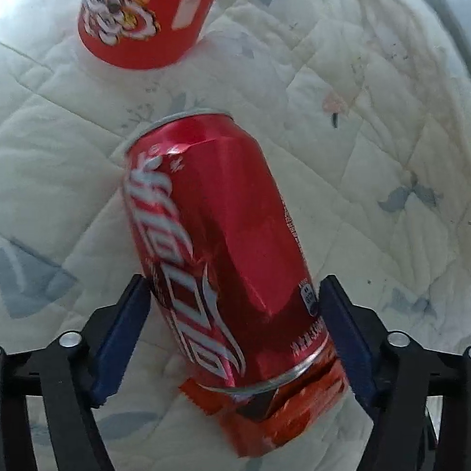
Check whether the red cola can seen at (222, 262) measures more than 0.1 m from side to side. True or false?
False.
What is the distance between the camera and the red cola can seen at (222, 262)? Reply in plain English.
The camera sees the red cola can seen at (222, 262) at a depth of 0.10 m.
